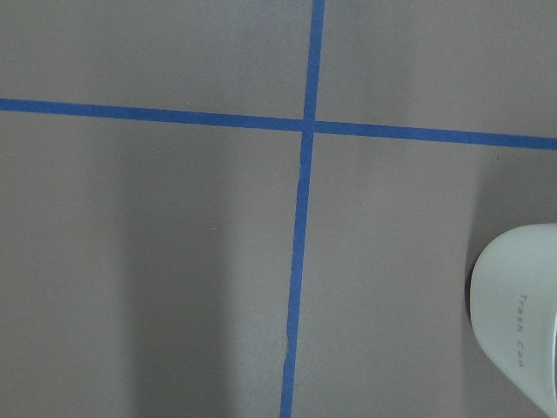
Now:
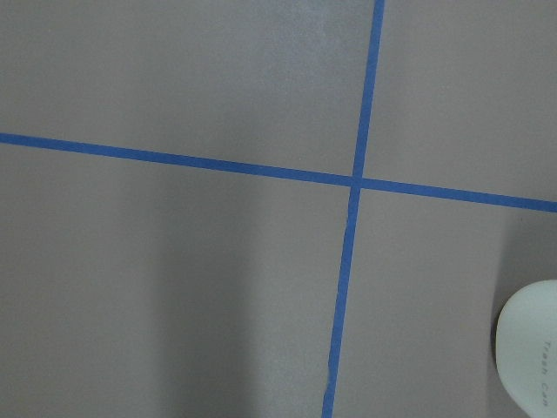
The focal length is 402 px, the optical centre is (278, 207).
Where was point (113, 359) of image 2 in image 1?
[49, 339]
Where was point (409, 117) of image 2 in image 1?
[366, 46]
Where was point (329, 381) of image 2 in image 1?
[289, 349]
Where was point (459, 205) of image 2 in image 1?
[427, 146]
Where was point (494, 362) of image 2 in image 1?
[469, 319]
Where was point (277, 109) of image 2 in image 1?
[211, 44]
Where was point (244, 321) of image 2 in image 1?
[191, 290]
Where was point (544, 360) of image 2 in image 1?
[519, 315]
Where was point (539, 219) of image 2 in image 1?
[517, 158]
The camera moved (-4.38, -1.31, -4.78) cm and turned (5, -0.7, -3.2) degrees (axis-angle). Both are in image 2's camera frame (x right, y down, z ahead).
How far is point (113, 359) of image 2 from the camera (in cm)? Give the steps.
In image 1: (49, 339)
Lens distortion: small
With the camera's turn undone = (49, 339) rotated by (-5, 0.7, 3.2) degrees = (40, 365)
Parallax in x = 40 - 113 = -73 px
Pixels from centre = 40 - 278 = -238 px
Depth = (focal length * move right - pixels from centre * move ahead) / parallax = (402 * (-4.38) - (-238) * (-4.78)) / (-73) = (-1760.76 - 1137.64) / (-73) = -2898.4 / (-73) = 39.7 cm
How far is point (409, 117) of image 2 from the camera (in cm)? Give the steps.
In image 1: (366, 46)
Lens distortion: small
With the camera's turn undone = (366, 46) rotated by (-5, 0.7, 3.2) degrees = (376, 90)
Parallax in x = 376 - 409 = -33 px
Pixels from centre = 376 - 278 = 98 px
Depth = (focal length * move right - pixels from centre * move ahead) / parallax = (402 * (-4.38) - 98 * (-4.78)) / (-33) = (-1760.76 - (-468.44)) / (-33) = -1292.32 / (-33) = 39.2 cm
